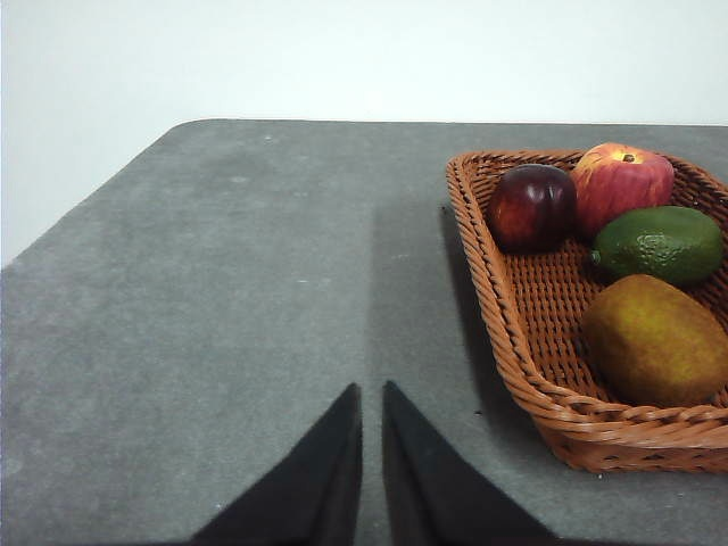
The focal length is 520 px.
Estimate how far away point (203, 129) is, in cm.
68.7
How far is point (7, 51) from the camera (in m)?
0.656
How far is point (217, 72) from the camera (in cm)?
68.1
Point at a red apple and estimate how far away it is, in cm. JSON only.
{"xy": [618, 179], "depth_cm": 35.8}
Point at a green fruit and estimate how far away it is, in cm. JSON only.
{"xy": [658, 346], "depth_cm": 24.4}
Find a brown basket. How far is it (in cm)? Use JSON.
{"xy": [535, 298], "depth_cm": 34.3}
